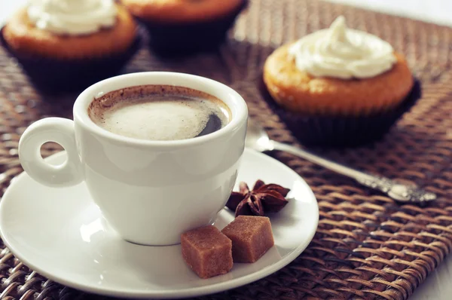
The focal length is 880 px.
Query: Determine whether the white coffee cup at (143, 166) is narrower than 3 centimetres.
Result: no
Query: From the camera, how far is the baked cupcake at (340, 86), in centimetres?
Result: 41.6
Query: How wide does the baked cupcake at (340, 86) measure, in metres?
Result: 0.075
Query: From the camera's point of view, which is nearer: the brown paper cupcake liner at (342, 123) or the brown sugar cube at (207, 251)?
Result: brown sugar cube
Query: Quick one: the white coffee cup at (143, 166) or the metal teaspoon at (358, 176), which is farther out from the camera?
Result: metal teaspoon
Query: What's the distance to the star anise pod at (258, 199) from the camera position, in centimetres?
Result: 34.6
